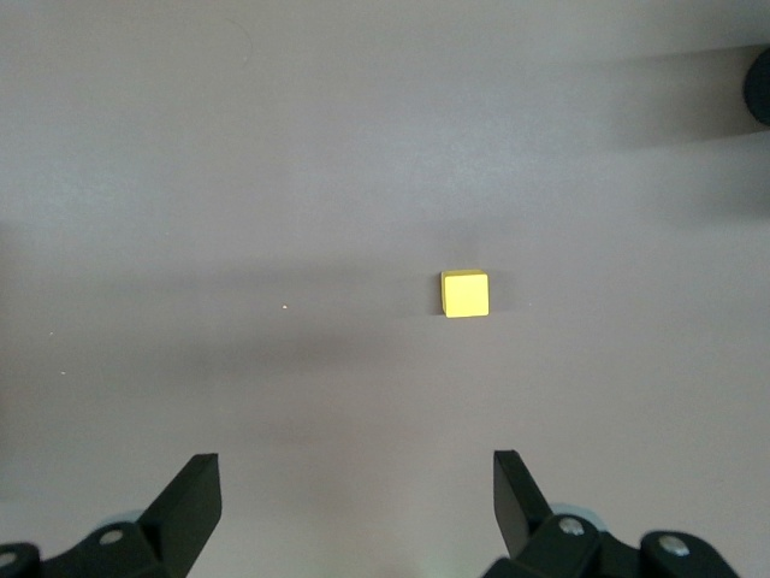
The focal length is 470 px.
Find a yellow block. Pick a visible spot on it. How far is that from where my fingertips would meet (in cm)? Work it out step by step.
Where the fingertips would meet: at (357, 460), depth ≈ 16.4 cm
Yellow block: at (465, 294), depth ≈ 53.9 cm
Forward = object depth - fingertip depth = 53.9 - 16.4 = 37.5 cm
Right of the fingertips ≈ 10.0 cm
Down from the fingertips ≈ -5.6 cm
Straight-line distance = √(forward² + right² + down²) = √(37.5² + 10.0² + (-5.6)²) = 39.2 cm
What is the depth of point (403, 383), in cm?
60.7
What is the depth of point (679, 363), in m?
0.594
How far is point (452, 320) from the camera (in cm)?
59.1
